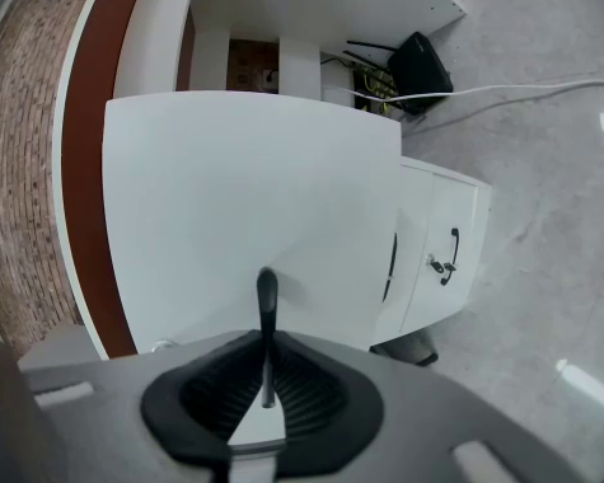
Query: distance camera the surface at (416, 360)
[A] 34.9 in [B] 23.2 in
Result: B
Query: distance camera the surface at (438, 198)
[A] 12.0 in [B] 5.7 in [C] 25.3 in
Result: A
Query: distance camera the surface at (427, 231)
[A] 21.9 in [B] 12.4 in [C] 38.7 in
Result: B
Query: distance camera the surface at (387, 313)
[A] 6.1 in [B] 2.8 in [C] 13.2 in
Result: C
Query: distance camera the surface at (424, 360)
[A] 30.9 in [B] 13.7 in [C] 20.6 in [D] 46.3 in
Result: C
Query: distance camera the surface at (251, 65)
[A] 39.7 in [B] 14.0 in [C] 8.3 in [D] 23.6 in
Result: D
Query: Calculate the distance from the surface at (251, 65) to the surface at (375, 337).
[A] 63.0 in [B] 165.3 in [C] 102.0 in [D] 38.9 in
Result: D
